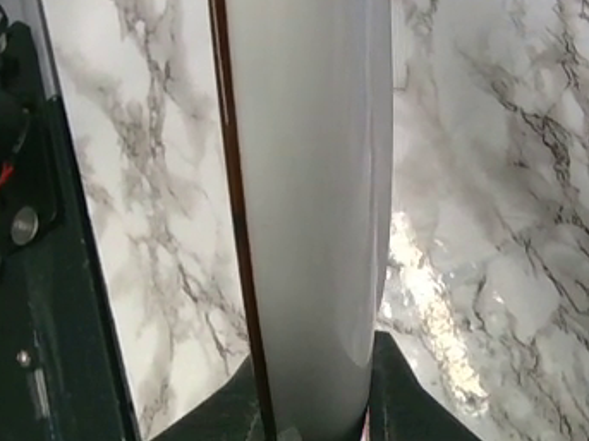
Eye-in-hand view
- I want to know how far point (255, 33) is from the camera. Reply in plain English.
- From the viewpoint of this photo, point (255, 33) is 6.3 centimeters away.
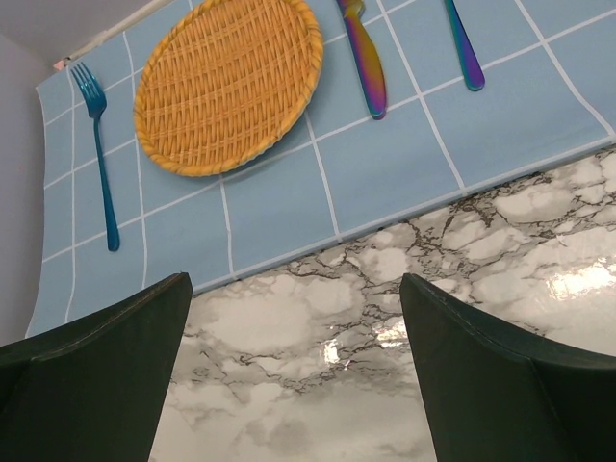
- I want to know how far point (585, 147) is from the camera. Reply in plain English.
- From the viewpoint of this photo, point (585, 147) is 21.2 centimeters away.
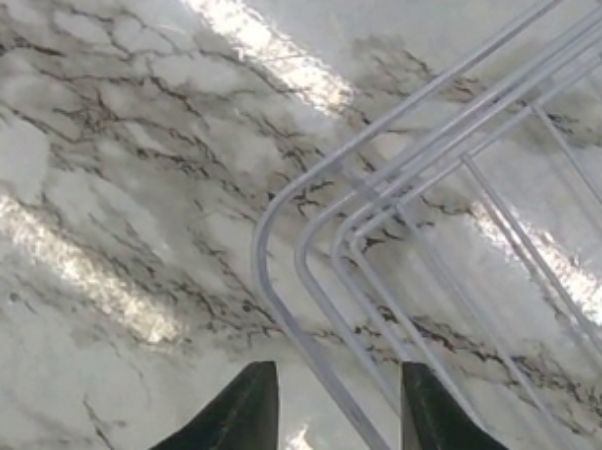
- I want to know how far point (581, 24) is from the camera. Reply in plain English.
- From the viewpoint of this photo, point (581, 24) is 28.9 centimeters away.
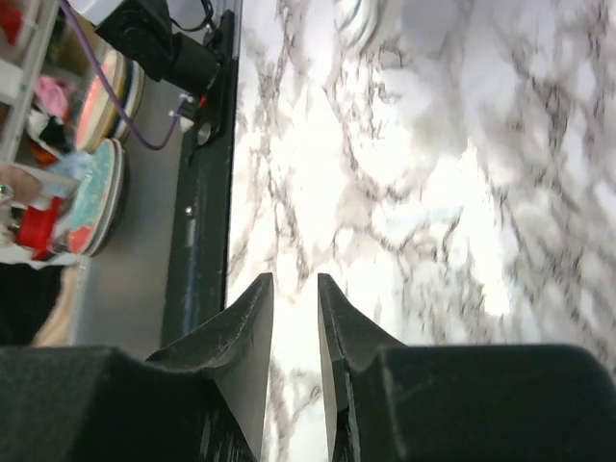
- I want to know how far point (469, 180) is from the camera. Reply in plain English.
- From the viewpoint of this photo, point (469, 180) is 22.4 centimeters away.
